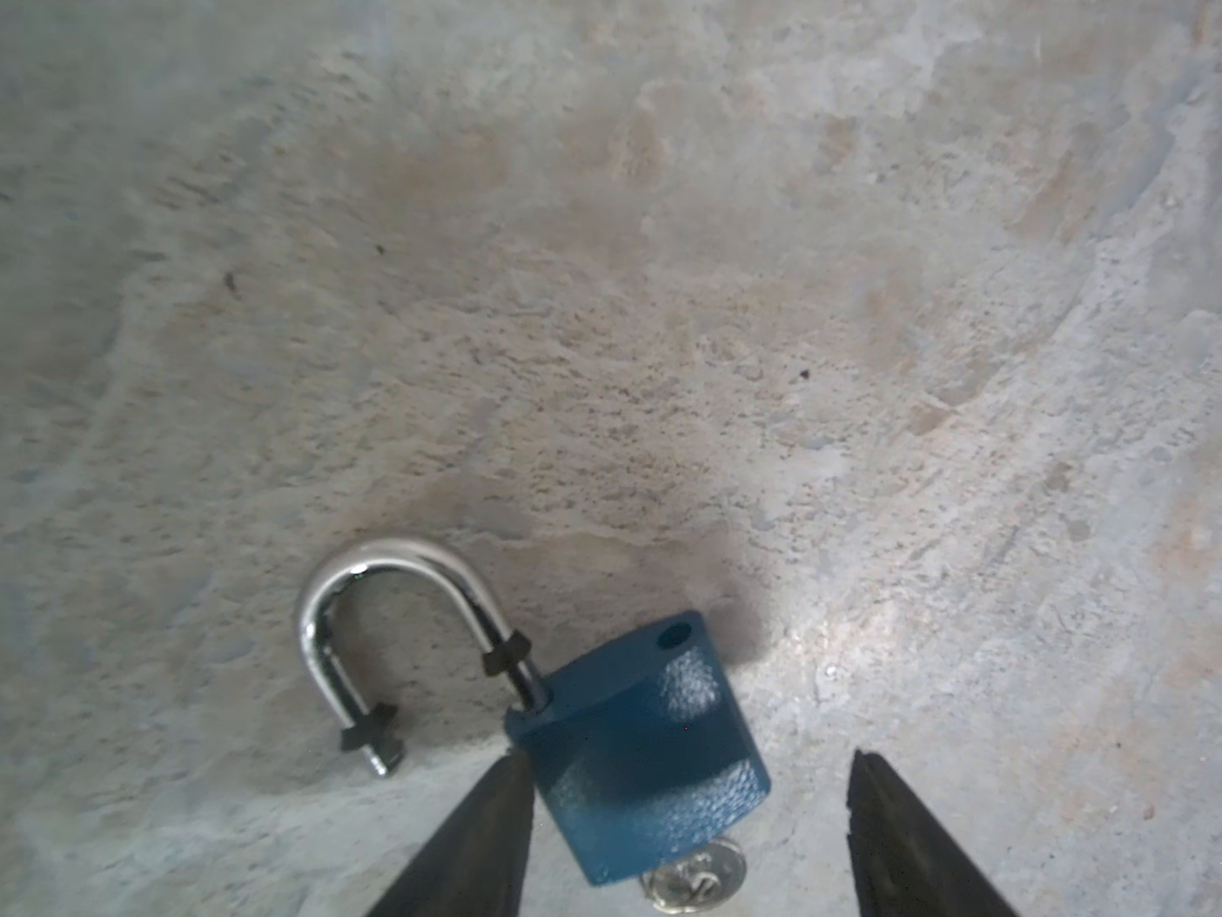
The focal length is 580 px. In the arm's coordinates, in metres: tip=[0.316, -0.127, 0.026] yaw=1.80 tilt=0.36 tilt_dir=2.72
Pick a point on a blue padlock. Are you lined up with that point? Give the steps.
Blue padlock: pixel (645, 762)
Where the gripper would land: (677, 759)
Error right in the image ~ -0.005 m
Error up in the image ~ 0.000 m
Image right, in the arm's axes = (cos(yaw), sin(yaw)) = (cos(1.80), sin(1.80)) = (-0.227, 0.974)
Image up, in the arm's axes = (-sin(yaw), cos(yaw)) = (-0.974, -0.227)
Move = error right * image right + error up * image up = -0.005 * (-0.227, 0.974) + 0.000 * (-0.974, -0.227) = (0.001, -0.005) m
New position = tip + move = (0.316, -0.127) + (0.001, -0.005) = (0.317, -0.132) m
Distance to move = sqrt(0.001**2 + (-0.005)**2) = 0.005 m
Lined up (within 0.02 m)? 0.005 < 0.02, so yes
